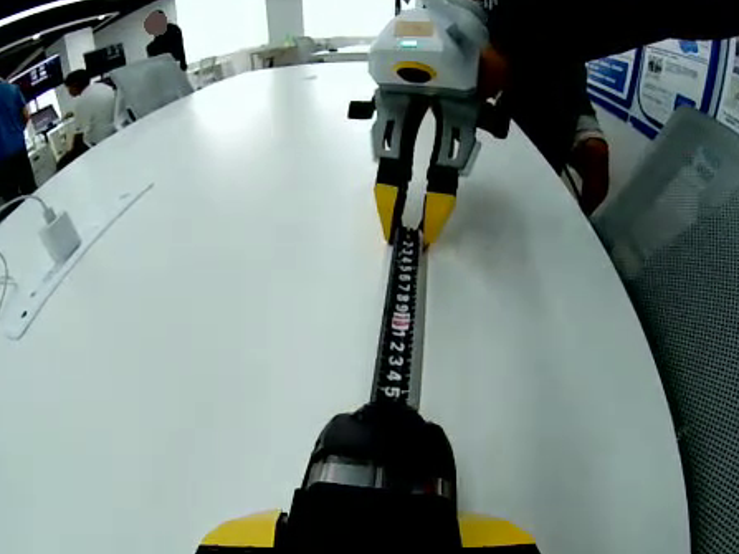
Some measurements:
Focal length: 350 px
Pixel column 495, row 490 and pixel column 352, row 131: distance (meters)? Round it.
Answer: 0.53 meters.
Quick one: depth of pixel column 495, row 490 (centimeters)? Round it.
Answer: 14 centimeters.
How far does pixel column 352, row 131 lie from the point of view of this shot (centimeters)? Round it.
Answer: 54 centimeters.
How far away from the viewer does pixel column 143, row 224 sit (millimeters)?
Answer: 352 millimeters.
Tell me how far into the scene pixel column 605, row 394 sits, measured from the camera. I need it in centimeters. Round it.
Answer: 18 centimeters.
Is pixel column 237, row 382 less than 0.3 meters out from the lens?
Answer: Yes.
